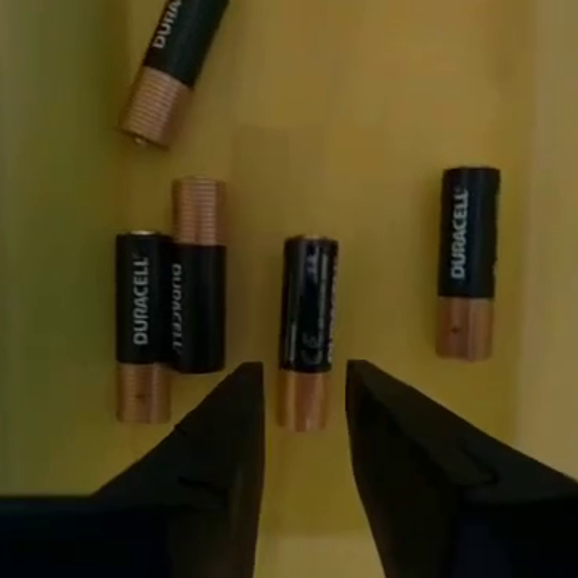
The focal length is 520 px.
Is the dark battery at <199, 243> thinner than 3 centimeters in width?
Answer: Yes.
Taking the red-and-black AA battery at <310, 251> as the fixed target, in which direction, right or left, must the dark battery at <199, 243> travel within the frame?
Answer: Right.
Is the red-and-black AA battery at <310, 251> thinner than 3 centimeters in width?
Answer: Yes.
